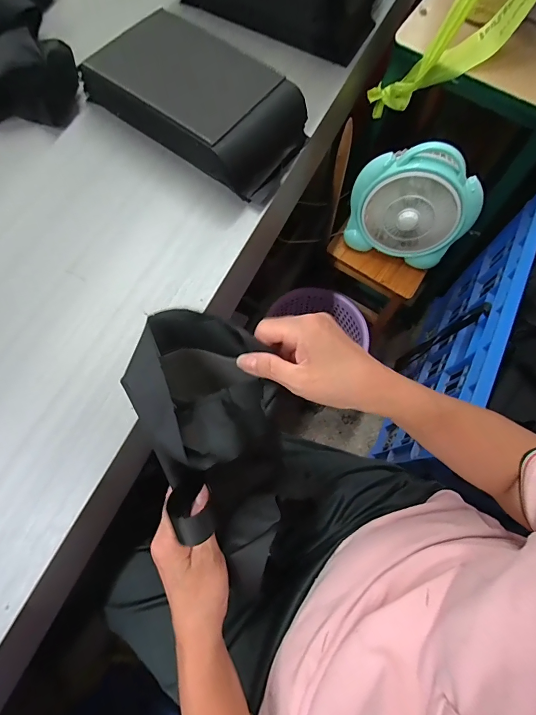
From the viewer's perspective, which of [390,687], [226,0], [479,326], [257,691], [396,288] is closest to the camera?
[390,687]

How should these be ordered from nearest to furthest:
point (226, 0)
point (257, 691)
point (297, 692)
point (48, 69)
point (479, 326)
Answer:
point (297, 692), point (257, 691), point (48, 69), point (226, 0), point (479, 326)

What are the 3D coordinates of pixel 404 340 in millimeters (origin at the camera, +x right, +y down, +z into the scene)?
(436, -53, 1174)

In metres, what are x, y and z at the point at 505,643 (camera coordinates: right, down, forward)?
(0.141, 0.170, 0.219)

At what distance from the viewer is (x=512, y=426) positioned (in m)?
0.362

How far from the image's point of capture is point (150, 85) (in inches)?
18.50

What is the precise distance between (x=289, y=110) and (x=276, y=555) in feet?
1.851

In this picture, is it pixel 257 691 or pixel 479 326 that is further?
pixel 479 326

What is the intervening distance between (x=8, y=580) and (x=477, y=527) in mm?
463

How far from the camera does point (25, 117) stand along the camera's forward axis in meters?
0.513

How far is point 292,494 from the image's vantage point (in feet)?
1.190

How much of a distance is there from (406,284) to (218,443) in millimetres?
663

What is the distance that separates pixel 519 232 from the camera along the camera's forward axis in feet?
2.403

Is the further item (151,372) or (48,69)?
(48,69)

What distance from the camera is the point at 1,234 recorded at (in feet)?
1.533

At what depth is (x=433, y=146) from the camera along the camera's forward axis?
0.638 metres

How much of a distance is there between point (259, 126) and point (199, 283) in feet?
0.699

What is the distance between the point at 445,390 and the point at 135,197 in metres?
0.673

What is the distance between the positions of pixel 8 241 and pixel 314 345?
0.423 meters

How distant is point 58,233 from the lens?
47.0 cm

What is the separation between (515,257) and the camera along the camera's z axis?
0.692 meters

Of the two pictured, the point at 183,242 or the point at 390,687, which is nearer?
the point at 390,687

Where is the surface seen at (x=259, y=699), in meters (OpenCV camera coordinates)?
(-0.009, 0.346, 0.372)
